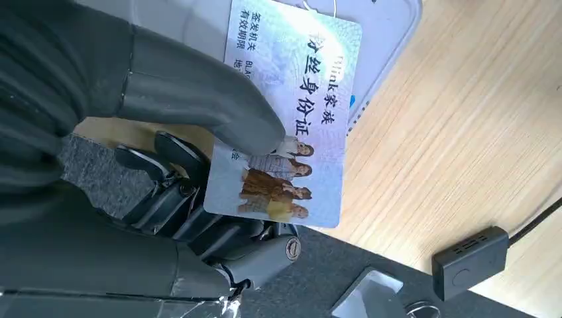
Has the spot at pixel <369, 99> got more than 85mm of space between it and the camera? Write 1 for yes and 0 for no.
1
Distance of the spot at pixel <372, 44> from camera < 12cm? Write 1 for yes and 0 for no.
0
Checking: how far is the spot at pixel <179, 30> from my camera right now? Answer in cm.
15.4cm
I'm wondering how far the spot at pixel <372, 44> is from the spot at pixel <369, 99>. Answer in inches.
1.5in
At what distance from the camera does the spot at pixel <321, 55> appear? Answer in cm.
14.8cm
